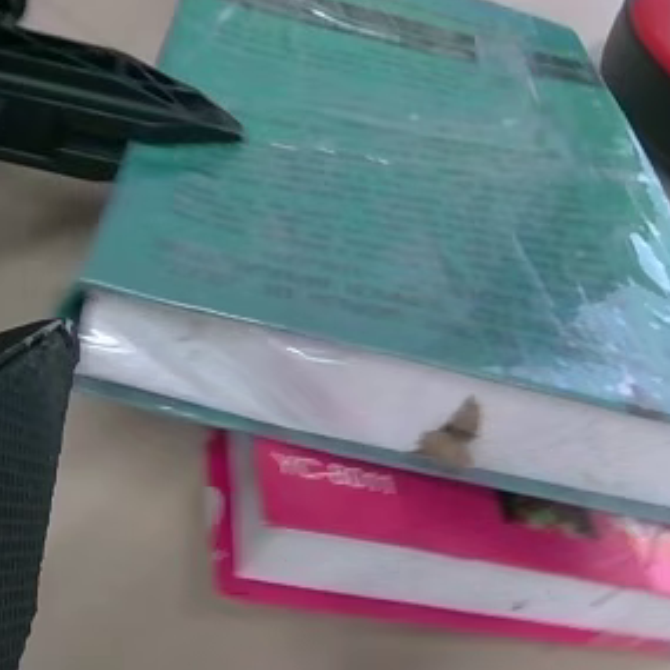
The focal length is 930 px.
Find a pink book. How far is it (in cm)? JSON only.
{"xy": [480, 551], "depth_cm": 22.2}
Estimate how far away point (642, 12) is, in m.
0.510
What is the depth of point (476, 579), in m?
0.225
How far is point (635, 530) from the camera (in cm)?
24.1
